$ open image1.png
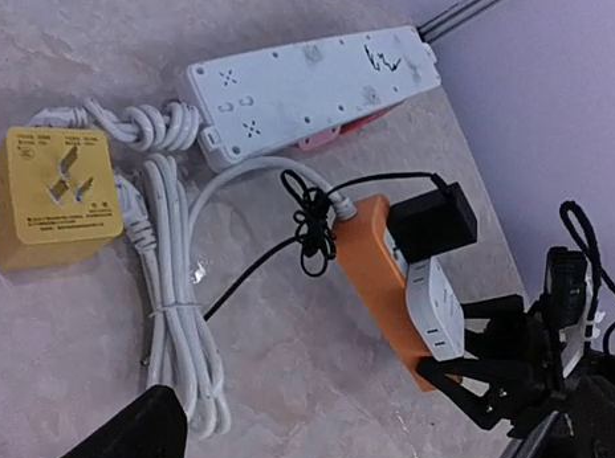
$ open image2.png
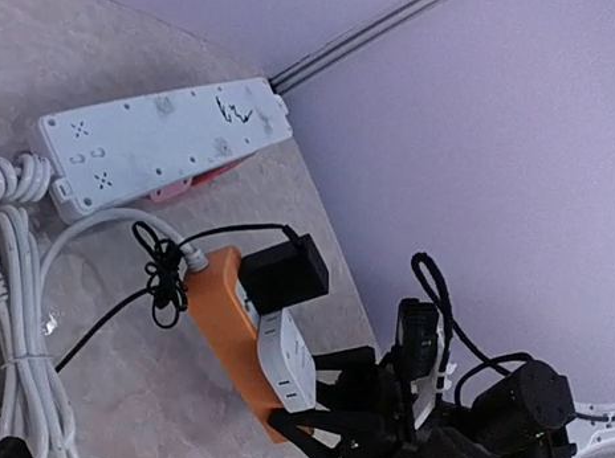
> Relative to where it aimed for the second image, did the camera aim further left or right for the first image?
left
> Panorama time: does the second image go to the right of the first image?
yes
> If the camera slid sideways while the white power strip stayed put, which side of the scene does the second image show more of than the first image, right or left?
right
